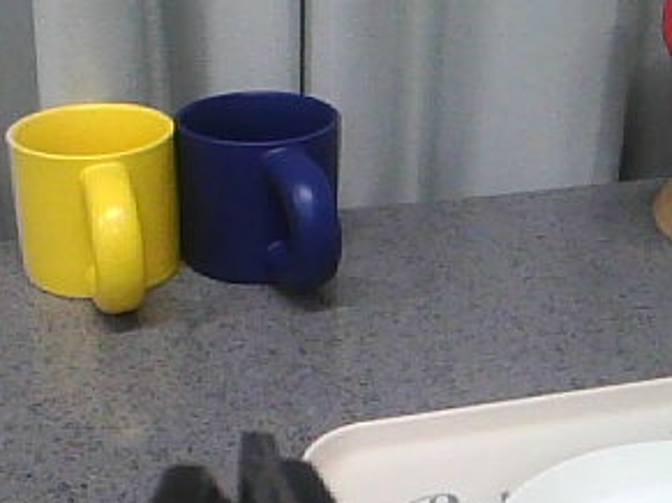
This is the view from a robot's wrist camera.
Which one's nearer, the spot at pixel (x=144, y=354) or the spot at pixel (x=5, y=215)? Answer: spot at pixel (x=144, y=354)
Farther one, the spot at pixel (x=511, y=358) or the spot at pixel (x=398, y=183)? Answer: spot at pixel (x=398, y=183)
Work out which of the spot at pixel (x=384, y=446) and the spot at pixel (x=312, y=333) is closer to the camera. Answer: spot at pixel (x=384, y=446)
